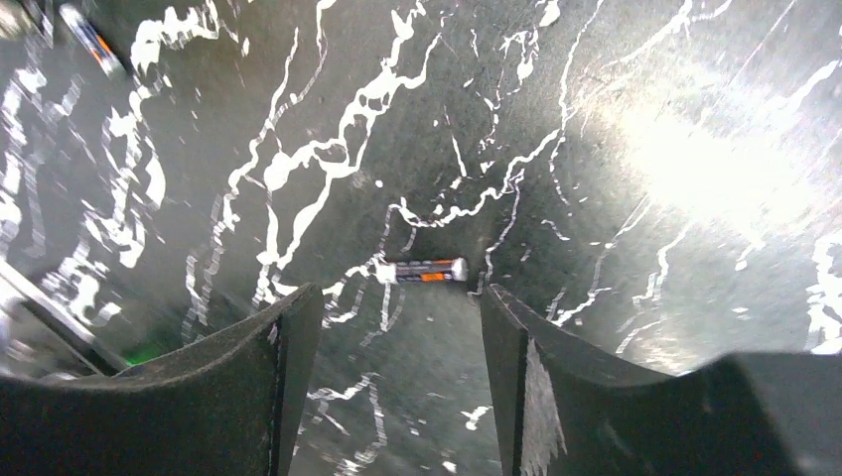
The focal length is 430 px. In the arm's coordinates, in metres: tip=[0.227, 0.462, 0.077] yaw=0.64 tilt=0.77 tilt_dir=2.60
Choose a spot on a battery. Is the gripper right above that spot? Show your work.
Battery: pixel (443, 270)
Going straight down, the gripper lands at: (441, 263)
Offset right in the image ≈ 0.000 m
Offset up in the image ≈ -0.003 m
Image right, in the arm's axes = (cos(yaw), sin(yaw)) = (cos(0.64), sin(0.64)) = (0.802, 0.597)
Image up, in the arm's axes = (-sin(yaw), cos(yaw)) = (-0.597, 0.802)
Move = offset right * image right + offset up * image up = 0.000 * (0.802, 0.597) + (-0.003) * (-0.597, 0.802) = (0.002, -0.002) m
Target = tip + move = (0.227, 0.462) + (0.002, -0.002) = (0.229, 0.460) m
Length of the move = sqrt(0.002^2 + (-0.002)^2) = 0.003 m
Lined up (within 0.02 m)? 0.003 < 0.02, so yes
